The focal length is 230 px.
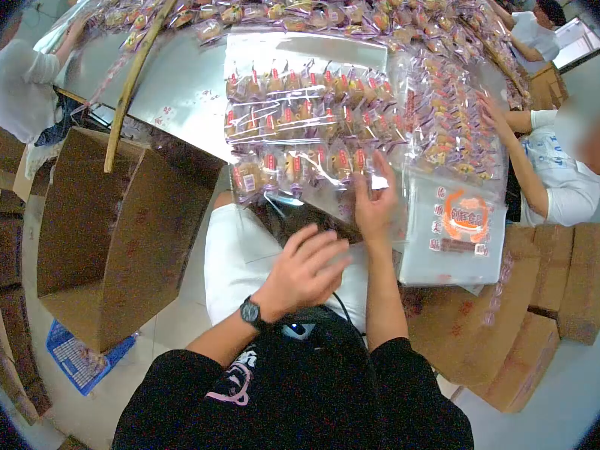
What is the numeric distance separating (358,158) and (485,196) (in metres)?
0.425

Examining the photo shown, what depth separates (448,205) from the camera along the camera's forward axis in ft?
1.531

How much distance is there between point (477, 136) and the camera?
41.9cm

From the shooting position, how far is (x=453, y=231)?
18.59 inches

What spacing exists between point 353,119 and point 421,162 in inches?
8.17

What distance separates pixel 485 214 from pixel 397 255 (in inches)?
12.79

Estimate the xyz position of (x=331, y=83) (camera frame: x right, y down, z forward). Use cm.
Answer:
(6.0, -27.1, 38.1)

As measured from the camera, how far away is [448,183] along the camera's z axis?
0.465m

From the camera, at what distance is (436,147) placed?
16.14 inches

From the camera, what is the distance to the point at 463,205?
476 mm

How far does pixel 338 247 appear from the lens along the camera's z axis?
313 millimetres

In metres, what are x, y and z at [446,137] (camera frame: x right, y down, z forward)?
(0.330, -0.198, 0.418)

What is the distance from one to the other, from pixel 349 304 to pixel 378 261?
180 millimetres

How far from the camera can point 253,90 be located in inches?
14.07

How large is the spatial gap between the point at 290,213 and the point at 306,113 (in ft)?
0.605

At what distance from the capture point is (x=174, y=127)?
0.393 meters

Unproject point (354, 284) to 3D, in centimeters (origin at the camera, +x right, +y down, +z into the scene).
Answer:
(13.0, 14.3, 53.2)

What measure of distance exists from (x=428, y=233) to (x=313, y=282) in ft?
1.055
